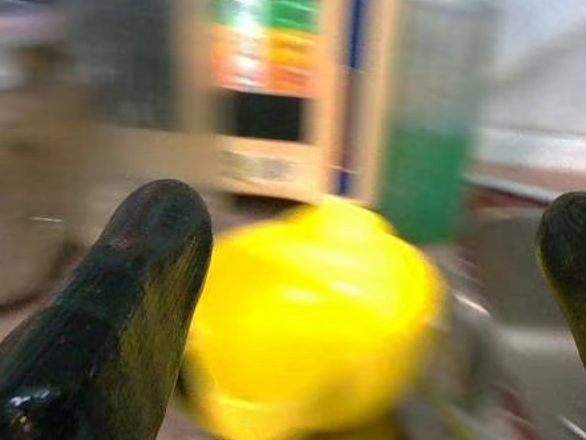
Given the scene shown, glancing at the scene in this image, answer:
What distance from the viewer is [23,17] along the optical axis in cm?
25.6

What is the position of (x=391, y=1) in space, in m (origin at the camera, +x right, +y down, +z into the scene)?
(0.058, -0.130, 0.307)

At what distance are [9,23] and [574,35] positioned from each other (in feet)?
1.469

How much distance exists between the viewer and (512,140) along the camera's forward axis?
0.512 m

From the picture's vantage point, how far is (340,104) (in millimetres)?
337

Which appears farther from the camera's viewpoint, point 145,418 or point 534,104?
point 534,104

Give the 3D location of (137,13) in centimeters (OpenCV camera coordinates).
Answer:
(-7.7, -10.2, 26.7)

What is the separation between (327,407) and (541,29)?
1.403 feet

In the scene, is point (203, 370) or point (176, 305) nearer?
point (176, 305)

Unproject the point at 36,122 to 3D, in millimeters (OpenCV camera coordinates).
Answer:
(-124, -47, 267)

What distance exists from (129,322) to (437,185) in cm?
31.0

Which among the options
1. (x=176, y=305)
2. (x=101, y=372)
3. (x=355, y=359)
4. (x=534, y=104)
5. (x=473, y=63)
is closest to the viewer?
(x=101, y=372)

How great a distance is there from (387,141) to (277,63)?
0.088 m

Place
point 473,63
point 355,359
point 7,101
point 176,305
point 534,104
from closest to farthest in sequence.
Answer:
point 176,305 < point 355,359 < point 7,101 < point 473,63 < point 534,104

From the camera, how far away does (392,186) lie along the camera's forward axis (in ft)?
1.180

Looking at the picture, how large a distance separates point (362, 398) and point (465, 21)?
0.228 m

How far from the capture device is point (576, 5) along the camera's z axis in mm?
450

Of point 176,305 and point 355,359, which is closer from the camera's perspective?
point 176,305

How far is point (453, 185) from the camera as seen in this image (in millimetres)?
358

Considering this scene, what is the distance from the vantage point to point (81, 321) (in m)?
0.066

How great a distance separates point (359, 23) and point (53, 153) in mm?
184

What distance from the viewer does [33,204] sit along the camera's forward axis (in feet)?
0.907

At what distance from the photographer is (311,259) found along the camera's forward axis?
240 millimetres
